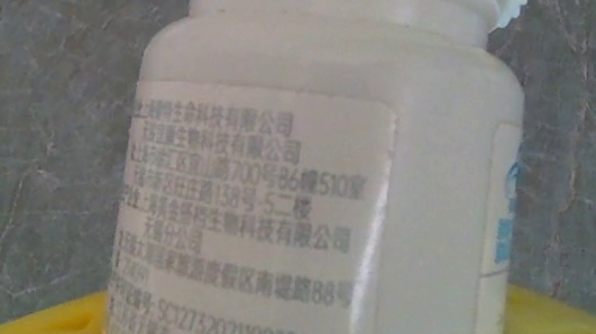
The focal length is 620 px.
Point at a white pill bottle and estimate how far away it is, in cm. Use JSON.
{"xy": [334, 113], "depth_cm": 5.3}
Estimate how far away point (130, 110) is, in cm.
29.9
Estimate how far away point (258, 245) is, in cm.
5.4
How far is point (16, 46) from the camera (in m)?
0.314
